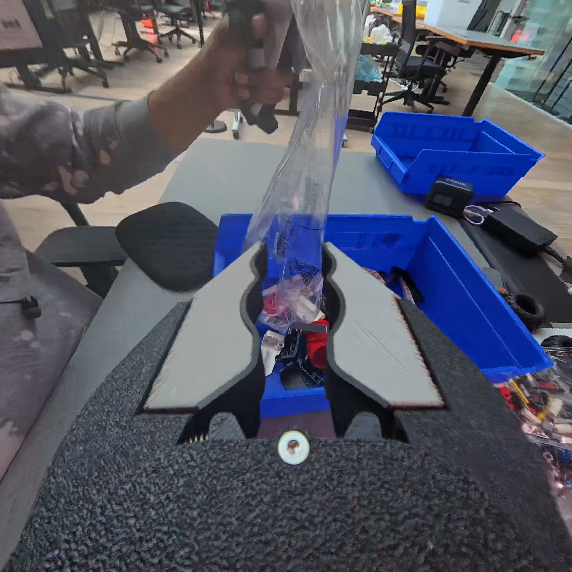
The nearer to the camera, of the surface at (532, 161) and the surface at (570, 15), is the surface at (532, 161).
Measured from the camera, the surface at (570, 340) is 32.9 centimeters away.
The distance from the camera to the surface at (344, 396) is 7.3 centimeters.
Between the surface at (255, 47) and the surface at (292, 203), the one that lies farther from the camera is the surface at (255, 47).
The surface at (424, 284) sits 37.1 centimeters from the camera.
